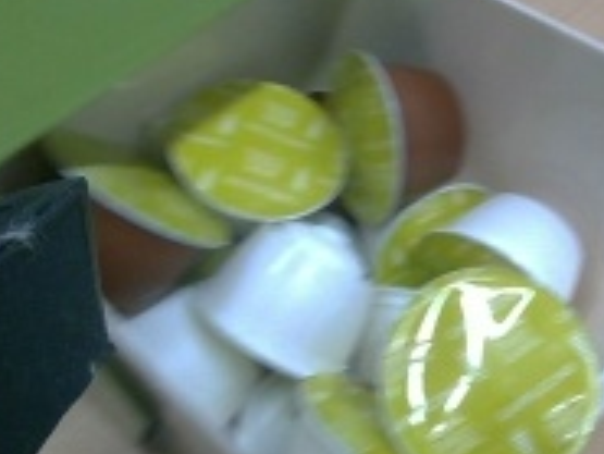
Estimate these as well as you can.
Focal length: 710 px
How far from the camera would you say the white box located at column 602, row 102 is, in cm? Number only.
19.1
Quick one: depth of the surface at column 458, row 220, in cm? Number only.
21.7
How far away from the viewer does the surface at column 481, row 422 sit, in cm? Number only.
16.3
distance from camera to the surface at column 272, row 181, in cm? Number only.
21.7
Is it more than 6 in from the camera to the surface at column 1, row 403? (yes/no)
No.
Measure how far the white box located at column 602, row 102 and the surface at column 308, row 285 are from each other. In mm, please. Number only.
97
